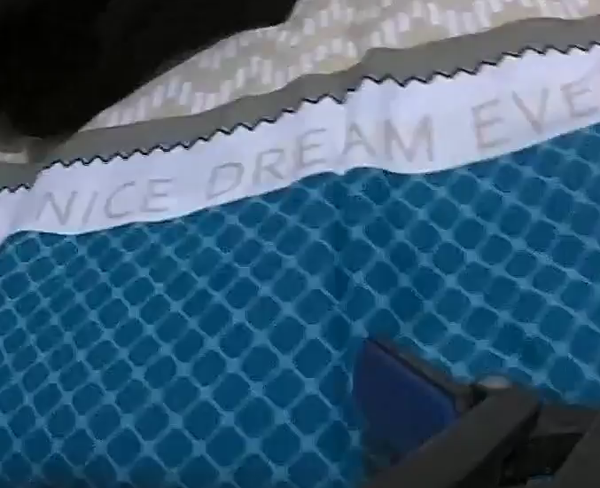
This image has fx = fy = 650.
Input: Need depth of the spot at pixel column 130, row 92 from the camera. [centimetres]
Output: 31.7 centimetres, roughly.
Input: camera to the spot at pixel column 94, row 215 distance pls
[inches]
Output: That's 10.7 inches.
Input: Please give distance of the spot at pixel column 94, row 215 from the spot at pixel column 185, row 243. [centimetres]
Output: approx 5.3 centimetres
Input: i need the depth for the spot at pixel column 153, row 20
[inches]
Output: That's 11.8 inches.
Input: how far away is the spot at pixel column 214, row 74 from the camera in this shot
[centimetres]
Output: I'd estimate 30.9 centimetres.
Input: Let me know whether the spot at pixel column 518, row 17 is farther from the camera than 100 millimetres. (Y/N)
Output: Y
